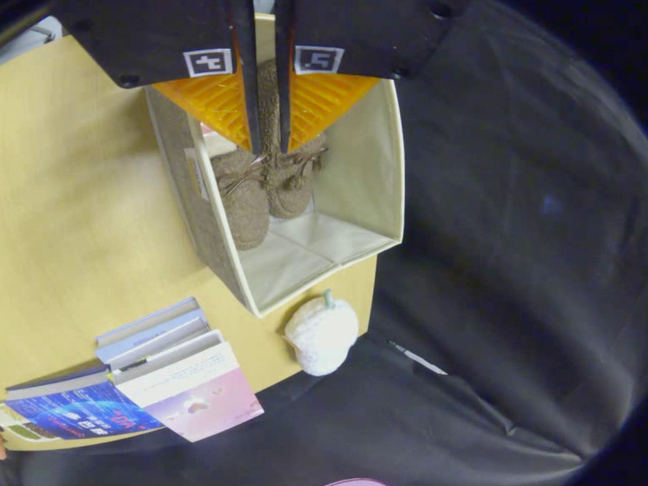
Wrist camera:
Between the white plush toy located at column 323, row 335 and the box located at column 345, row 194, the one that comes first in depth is the box.
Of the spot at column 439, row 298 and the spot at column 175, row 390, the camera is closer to the spot at column 175, row 390.
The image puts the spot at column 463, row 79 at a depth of 417 mm.
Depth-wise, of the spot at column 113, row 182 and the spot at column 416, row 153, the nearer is the spot at column 113, row 182.
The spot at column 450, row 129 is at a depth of 491 mm.
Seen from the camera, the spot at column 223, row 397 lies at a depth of 329 mm.
